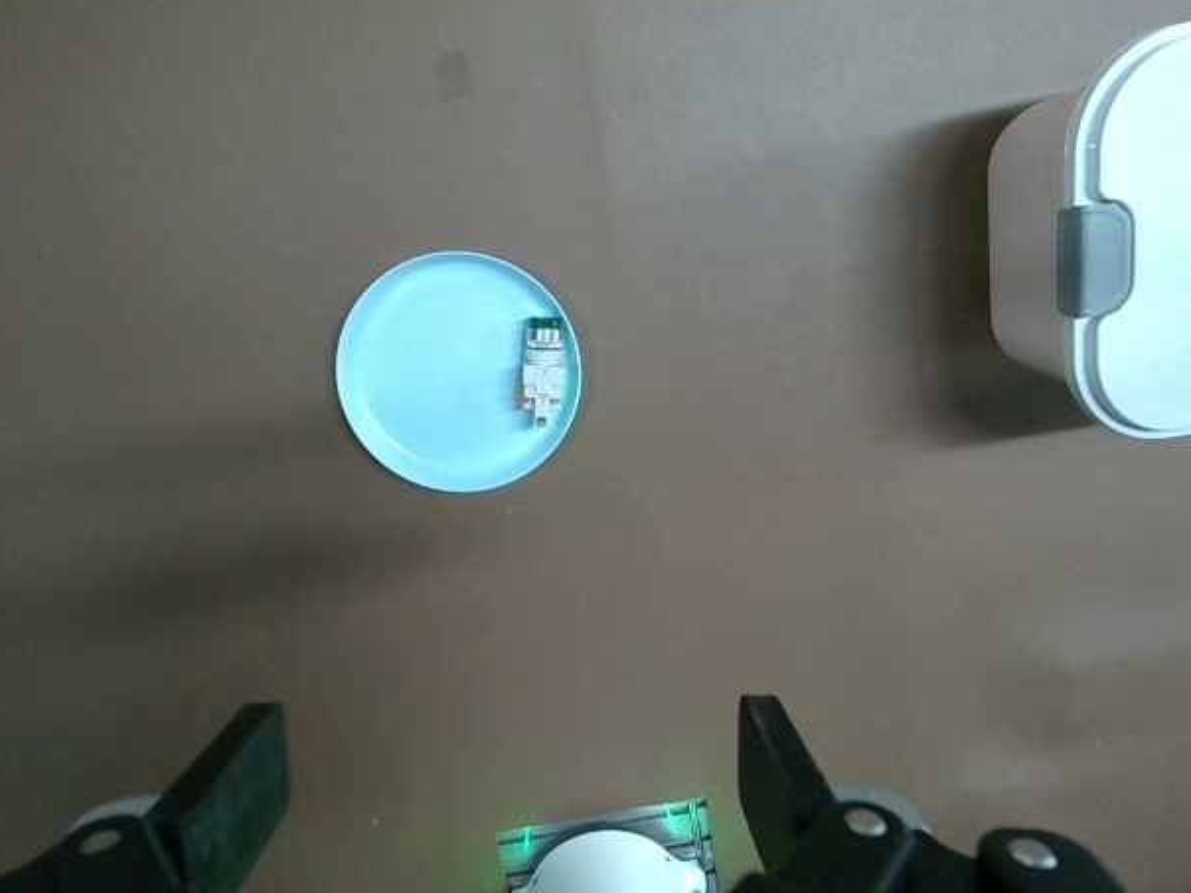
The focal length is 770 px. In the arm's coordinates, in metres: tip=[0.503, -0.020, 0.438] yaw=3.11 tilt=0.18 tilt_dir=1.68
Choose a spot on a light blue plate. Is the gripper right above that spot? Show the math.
Light blue plate: at (429, 358)
Where the gripper would land: (536, 366)
Error right in the image ≈ -0.082 m
Error up in the image ≈ 0.003 m
Image right, in the arm's axes = (cos(yaw), sin(yaw)) = (cos(3.11), sin(3.11)) = (-1.000, 0.032)
Image up, in the arm's axes = (-sin(yaw), cos(yaw)) = (-0.032, -1.000)
Move = error right × image right + error up × image up = -0.082 × (-1.000, 0.032) + 0.003 × (-0.032, -1.000) = (0.082, -0.006) m
Target = tip + move = (0.503, -0.020) + (0.082, -0.006) = (0.585, -0.026) m
Length of the move = √(0.082² + (-0.006)²) = 0.082 m
Lined up (within 0.02 m)? 0.082 ≥ 0.02, so no
